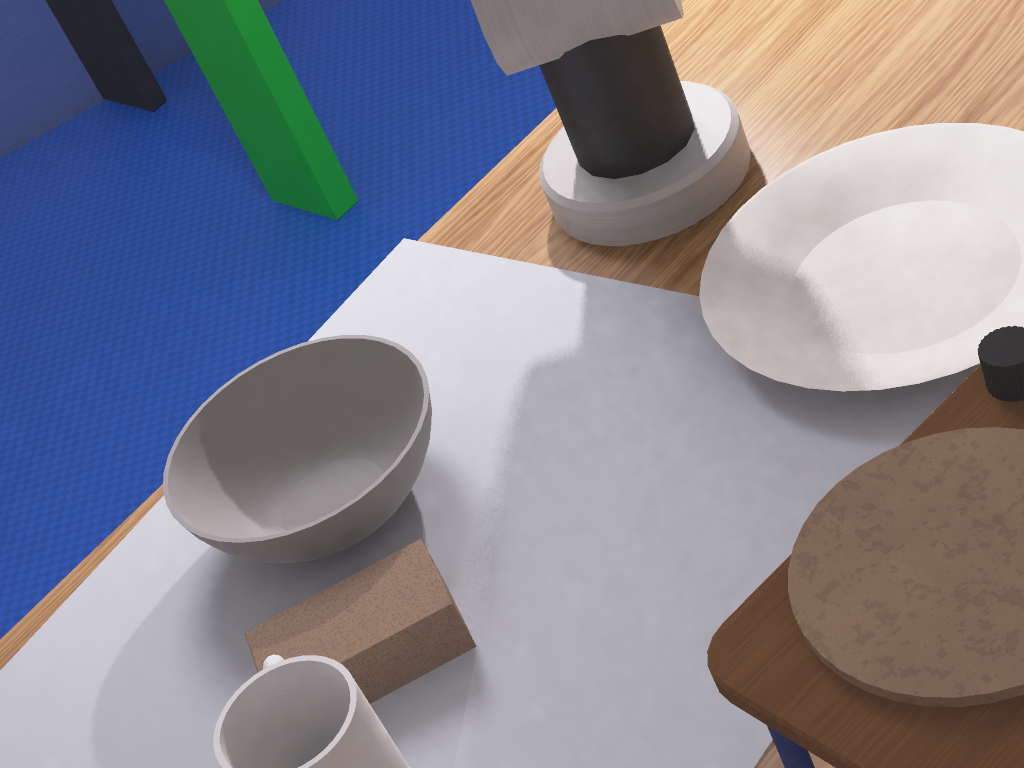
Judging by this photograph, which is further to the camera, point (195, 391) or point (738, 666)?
point (195, 391)

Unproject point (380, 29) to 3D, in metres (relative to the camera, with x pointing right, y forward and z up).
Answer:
(-0.231, 3.293, 0.623)

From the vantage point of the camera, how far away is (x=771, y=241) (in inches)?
42.94

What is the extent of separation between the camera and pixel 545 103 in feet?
9.579

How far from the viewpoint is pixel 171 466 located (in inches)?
41.61

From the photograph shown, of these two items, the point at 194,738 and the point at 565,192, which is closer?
the point at 194,738

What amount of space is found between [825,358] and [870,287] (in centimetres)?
6.3

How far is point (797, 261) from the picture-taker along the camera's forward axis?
1081 mm

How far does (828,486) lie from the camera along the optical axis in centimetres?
94.9

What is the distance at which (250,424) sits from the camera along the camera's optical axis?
3.614ft

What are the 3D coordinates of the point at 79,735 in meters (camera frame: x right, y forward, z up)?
(-0.232, 1.007, -0.189)

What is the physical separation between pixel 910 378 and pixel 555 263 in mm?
290

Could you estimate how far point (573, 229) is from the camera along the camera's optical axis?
1.171 m

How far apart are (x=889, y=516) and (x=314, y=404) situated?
2.031ft

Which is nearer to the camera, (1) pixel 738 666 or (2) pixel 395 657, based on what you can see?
(1) pixel 738 666

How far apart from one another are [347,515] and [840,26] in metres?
0.515

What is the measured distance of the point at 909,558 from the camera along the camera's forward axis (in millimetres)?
516
